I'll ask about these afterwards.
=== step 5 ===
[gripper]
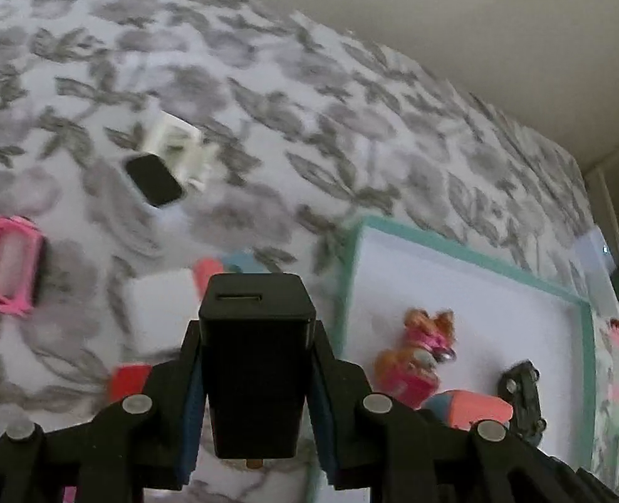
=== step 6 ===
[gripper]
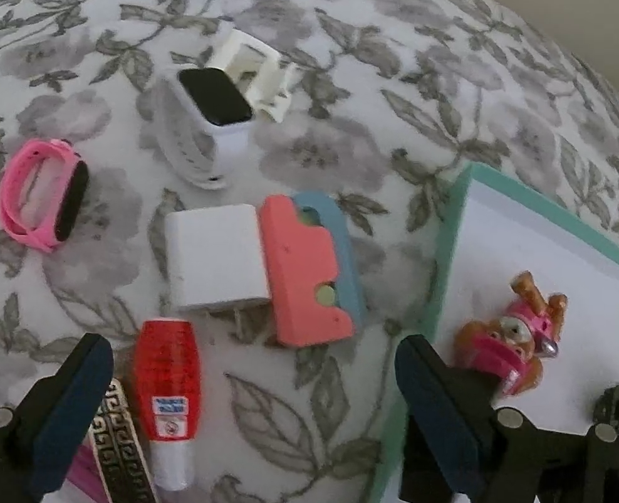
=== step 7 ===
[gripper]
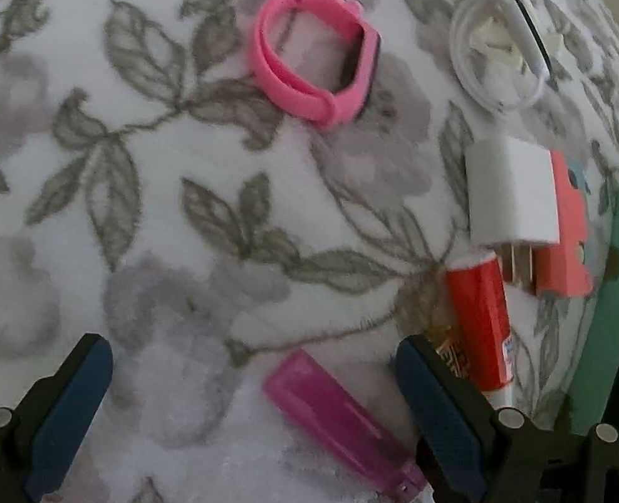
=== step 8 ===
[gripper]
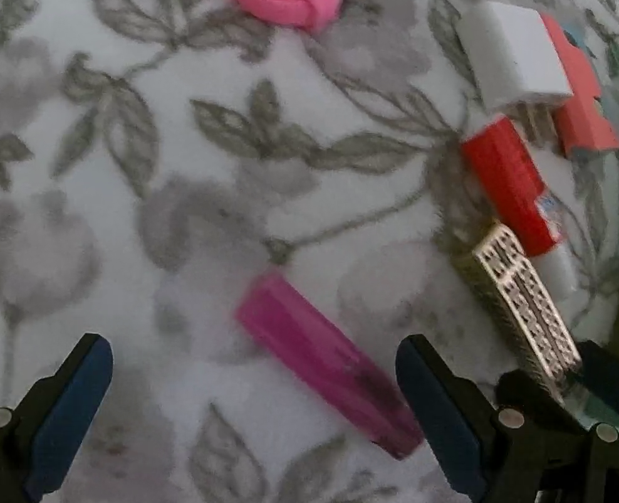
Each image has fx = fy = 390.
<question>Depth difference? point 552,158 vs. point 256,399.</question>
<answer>2.8 cm</answer>
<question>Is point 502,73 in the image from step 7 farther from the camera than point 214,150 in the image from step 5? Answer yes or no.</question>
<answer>No</answer>
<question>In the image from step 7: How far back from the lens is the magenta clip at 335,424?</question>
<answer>12.2 cm</answer>
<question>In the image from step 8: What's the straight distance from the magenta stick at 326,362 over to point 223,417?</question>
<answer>3.9 cm</answer>
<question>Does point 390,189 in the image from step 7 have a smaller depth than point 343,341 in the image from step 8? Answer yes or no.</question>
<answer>No</answer>
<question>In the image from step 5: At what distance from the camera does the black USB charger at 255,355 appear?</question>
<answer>10.2 cm</answer>
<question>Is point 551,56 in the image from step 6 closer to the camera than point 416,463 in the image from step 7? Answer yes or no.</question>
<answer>No</answer>
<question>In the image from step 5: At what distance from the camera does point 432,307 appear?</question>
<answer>28.7 cm</answer>
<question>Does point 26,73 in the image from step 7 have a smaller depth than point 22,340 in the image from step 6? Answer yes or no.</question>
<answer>Yes</answer>
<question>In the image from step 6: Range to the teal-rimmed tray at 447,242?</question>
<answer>19.1 cm</answer>
